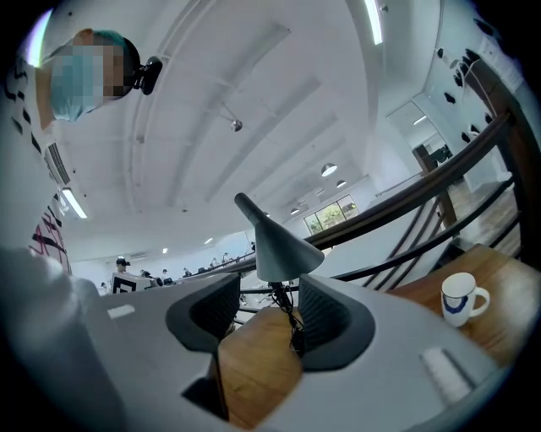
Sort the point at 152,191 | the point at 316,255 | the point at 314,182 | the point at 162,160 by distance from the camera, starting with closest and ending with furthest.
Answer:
the point at 316,255, the point at 162,160, the point at 152,191, the point at 314,182

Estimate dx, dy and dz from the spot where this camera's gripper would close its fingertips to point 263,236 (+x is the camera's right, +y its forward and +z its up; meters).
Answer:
(-0.002, 0.177, 0.000)

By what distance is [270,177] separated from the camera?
5245 millimetres

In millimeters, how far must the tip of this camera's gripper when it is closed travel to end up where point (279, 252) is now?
142

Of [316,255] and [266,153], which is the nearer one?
[316,255]

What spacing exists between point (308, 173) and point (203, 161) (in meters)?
4.633

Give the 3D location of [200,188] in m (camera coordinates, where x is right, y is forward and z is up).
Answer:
(-2.400, 4.275, 0.897)

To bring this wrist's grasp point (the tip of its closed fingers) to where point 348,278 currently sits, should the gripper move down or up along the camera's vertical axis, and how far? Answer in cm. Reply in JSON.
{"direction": "down", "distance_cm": 25.4}

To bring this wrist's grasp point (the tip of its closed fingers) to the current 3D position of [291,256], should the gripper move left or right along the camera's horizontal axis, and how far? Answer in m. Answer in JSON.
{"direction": "right", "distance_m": 0.052}

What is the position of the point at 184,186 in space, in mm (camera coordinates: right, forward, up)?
(-2734, 3765, 907)

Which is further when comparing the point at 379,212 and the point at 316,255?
the point at 379,212

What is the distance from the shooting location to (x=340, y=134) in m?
3.986

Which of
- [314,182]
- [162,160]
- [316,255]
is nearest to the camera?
[316,255]

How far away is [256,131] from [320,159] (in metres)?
3.406

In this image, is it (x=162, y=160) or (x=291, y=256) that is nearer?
(x=291, y=256)

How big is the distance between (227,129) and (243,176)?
6.797ft

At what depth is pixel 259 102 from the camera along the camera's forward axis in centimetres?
233.2

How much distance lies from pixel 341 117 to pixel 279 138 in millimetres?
2215

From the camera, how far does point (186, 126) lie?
2131mm

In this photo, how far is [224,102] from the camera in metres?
2.002

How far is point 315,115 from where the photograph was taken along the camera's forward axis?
120.75 inches

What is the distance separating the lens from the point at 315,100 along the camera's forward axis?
8.542ft

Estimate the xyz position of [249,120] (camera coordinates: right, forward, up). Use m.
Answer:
(-0.423, 2.692, 2.270)

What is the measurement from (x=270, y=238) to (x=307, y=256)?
0.279 feet

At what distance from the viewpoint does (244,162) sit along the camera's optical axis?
395.9cm

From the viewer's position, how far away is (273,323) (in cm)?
49.5

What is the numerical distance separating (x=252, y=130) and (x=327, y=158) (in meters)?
3.870
